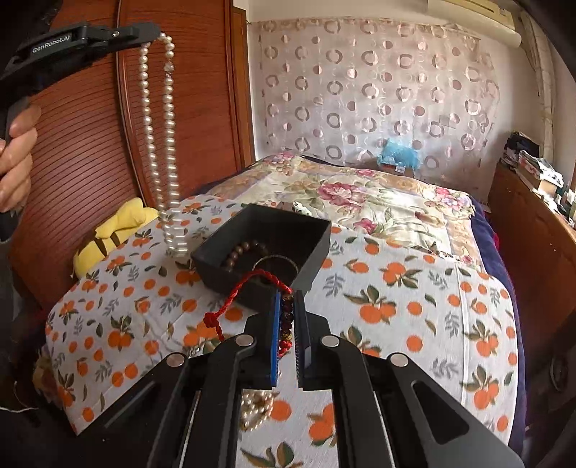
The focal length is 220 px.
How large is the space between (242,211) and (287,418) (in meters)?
0.262

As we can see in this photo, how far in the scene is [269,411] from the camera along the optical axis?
152 millimetres

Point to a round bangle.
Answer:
(275, 264)

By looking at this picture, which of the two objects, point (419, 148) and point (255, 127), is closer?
point (419, 148)

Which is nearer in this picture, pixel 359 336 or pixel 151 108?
pixel 359 336

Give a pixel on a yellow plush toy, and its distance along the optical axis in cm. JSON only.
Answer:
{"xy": [115, 230], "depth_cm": 55.4}

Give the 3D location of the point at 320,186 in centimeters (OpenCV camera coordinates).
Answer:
(18.4, -30.4, 116.8)

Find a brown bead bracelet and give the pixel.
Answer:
(239, 253)

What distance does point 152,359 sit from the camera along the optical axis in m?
0.189

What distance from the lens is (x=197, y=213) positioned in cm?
42.7

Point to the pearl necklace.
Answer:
[158, 143]

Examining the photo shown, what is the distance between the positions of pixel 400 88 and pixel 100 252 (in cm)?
217.3

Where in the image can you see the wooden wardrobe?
[90,143]

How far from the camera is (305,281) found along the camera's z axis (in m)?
0.239

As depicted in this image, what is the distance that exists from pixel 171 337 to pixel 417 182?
1384 millimetres

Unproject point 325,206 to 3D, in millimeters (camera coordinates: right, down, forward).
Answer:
(175, -163, 979)

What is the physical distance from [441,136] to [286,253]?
1.926 metres

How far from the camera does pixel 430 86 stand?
1188mm

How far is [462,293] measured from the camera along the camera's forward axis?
0.229m

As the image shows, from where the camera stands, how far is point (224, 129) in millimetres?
1158

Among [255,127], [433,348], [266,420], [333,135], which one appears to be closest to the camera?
[266,420]

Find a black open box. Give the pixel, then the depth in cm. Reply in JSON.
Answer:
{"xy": [266, 230], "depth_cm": 32.3}

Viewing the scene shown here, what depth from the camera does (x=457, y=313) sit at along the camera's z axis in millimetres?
208
